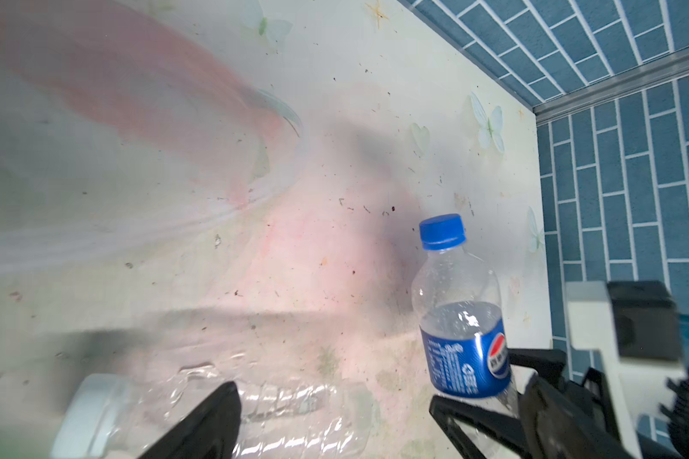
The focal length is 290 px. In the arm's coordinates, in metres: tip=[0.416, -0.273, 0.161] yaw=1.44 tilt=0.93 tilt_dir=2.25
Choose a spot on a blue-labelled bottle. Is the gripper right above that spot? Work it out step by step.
Blue-labelled bottle: pixel (455, 288)
Where the gripper would land: (231, 332)
Error right in the picture: about 0.101 m
Error up in the picture: about 0.027 m
Picture right, in the arm's axes = (cos(yaw), sin(yaw)) = (cos(1.44), sin(1.44)) = (0.130, 0.991)
Picture up, in the arm's axes = (-sin(yaw), cos(yaw)) = (-0.991, 0.130)
Move = error right * picture right + error up * picture up = 0.101 * (0.130, 0.991) + 0.027 * (-0.991, 0.130) = (-0.014, 0.104) m
New position = tip + move = (0.416, -0.273) + (-0.014, 0.104) = (0.402, -0.169) m
Distance to move = sqrt((-0.014)^2 + 0.104^2) = 0.105 m
Lined up (within 0.02 m)? 0.105 >= 0.02, so no
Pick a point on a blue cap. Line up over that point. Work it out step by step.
Blue cap: pixel (441, 231)
Where the gripper would land: (231, 332)
Error right in the picture: about 0.093 m
Error up in the picture: about 0.063 m
Picture right, in the arm's axes = (cos(yaw), sin(yaw)) = (cos(1.44), sin(1.44)) = (0.130, 0.991)
Picture up, in the arm's axes = (-sin(yaw), cos(yaw)) = (-0.991, 0.130)
Move = error right * picture right + error up * picture up = 0.093 * (0.130, 0.991) + 0.063 * (-0.991, 0.130) = (-0.050, 0.100) m
New position = tip + move = (0.416, -0.273) + (-0.050, 0.100) = (0.366, -0.173) m
Distance to move = sqrt((-0.050)^2 + 0.100^2) = 0.112 m
Lined up to begin with (within 0.02 m)? 0.112 >= 0.02, so no
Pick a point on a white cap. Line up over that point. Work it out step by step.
White cap: pixel (100, 399)
Where the gripper would land: (231, 332)
Error right in the picture: about -0.064 m
Error up in the picture: about -0.017 m
Picture right, in the arm's axes = (cos(yaw), sin(yaw)) = (cos(1.44), sin(1.44)) = (0.130, 0.991)
Picture up, in the arm's axes = (-sin(yaw), cos(yaw)) = (-0.991, 0.130)
Move = error right * picture right + error up * picture up = -0.064 * (0.130, 0.991) + (-0.017) * (-0.991, 0.130) = (0.009, -0.066) m
New position = tip + move = (0.416, -0.273) + (0.009, -0.066) = (0.425, -0.339) m
Distance to move = sqrt(0.009^2 + (-0.066)^2) = 0.067 m
Lined up to begin with (within 0.02 m)? 0.067 >= 0.02, so no
